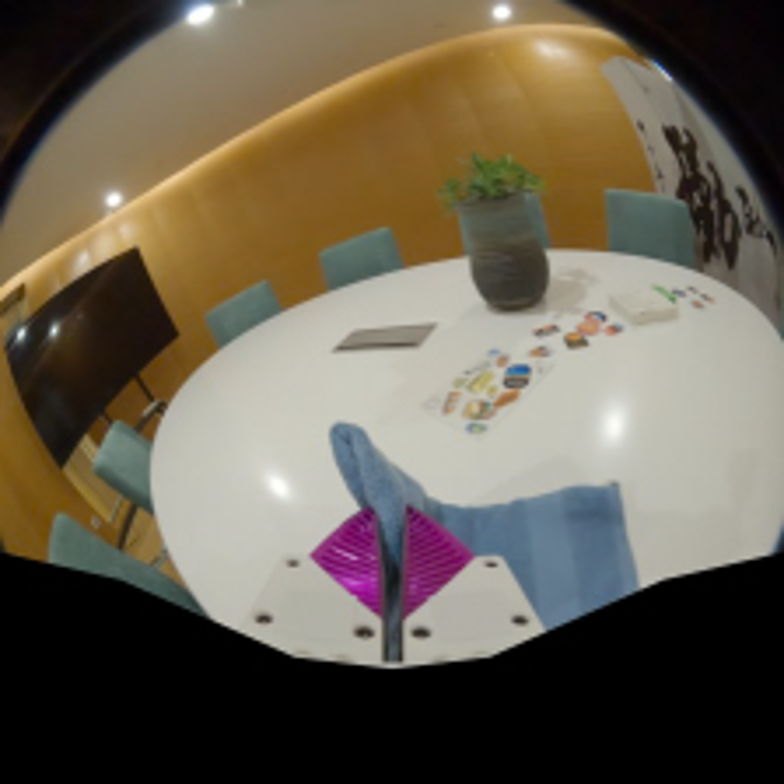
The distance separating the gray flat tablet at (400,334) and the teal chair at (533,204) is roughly 1.12 m.
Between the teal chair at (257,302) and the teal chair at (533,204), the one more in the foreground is the teal chair at (533,204).
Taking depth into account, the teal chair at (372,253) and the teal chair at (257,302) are 0.79 m apart.
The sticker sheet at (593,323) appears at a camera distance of 0.54 m.
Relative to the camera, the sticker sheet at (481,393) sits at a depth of 0.50 m.
